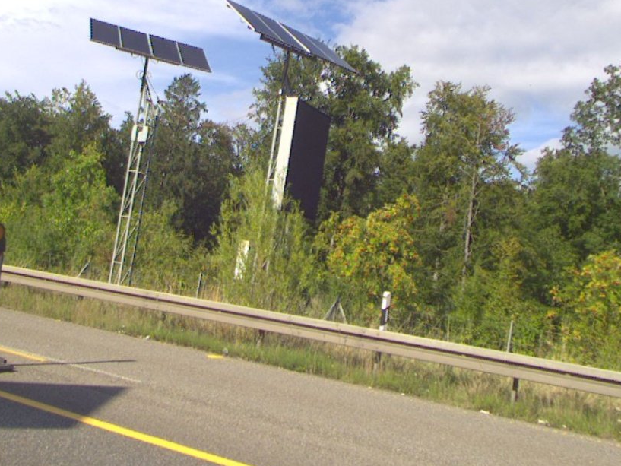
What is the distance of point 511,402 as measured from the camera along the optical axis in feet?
33.5

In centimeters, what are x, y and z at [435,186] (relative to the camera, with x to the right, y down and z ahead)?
(1181, -421, 7375)

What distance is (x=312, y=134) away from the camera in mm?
14568

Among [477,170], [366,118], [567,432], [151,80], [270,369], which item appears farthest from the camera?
[366,118]

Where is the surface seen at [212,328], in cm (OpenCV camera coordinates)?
(-177, 164, 1326)

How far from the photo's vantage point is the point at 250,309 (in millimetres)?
11904

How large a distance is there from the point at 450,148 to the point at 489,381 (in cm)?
5880

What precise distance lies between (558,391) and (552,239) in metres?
62.6

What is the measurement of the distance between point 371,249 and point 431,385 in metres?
12.2

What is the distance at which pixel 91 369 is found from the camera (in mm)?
8547

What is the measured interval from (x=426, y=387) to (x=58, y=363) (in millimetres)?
5008

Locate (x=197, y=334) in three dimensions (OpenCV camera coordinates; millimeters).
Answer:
(-1889, 1618, 12229)

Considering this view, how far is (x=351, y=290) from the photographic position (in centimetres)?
2137

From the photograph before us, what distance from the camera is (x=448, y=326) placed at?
70.1ft

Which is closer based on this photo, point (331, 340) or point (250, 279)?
point (331, 340)

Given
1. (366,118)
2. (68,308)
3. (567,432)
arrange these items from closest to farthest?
(567,432) → (68,308) → (366,118)

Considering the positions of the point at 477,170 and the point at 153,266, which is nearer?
the point at 153,266

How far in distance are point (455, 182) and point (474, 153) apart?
111 inches

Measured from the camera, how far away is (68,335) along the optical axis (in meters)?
11.1

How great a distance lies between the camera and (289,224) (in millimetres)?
13086

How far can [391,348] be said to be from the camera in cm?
1087

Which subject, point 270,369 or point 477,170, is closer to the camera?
point 270,369

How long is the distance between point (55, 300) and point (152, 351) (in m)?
4.03
